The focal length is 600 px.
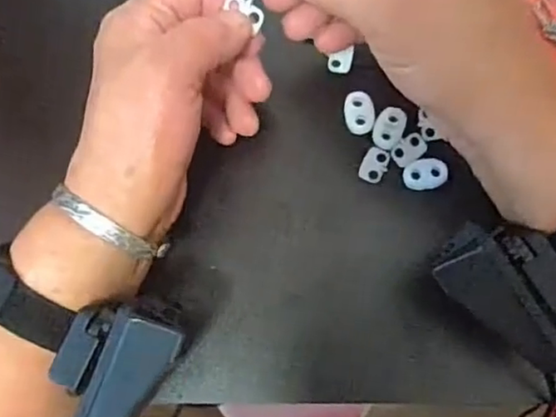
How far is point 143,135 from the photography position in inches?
9.46

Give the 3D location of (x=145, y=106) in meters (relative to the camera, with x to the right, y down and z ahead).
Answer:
(-0.051, -0.038, 0.236)

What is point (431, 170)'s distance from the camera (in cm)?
31.3

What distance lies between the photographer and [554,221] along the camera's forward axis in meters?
0.238

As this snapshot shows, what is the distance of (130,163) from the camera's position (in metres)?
0.244

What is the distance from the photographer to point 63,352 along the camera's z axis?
24.3 cm

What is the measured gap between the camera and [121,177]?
0.245 m

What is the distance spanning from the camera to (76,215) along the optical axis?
247mm

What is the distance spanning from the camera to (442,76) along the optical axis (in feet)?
0.781

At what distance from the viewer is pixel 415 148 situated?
31.9 cm
